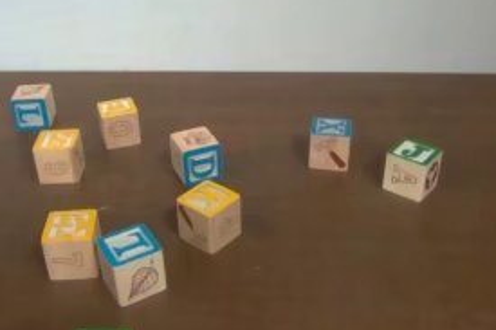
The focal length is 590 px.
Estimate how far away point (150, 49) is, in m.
0.629
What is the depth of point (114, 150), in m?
0.494
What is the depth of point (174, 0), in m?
0.601
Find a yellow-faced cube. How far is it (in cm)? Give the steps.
Pixel: (208, 206)
Edge pixels: (209, 181), (209, 253)
Apparent size = 253 - 181 = 72 px
True size ≈ 4.7 cm
Distance = focal length × true size / apparent size = 590 × 4.7 / 72 = 38.5 cm
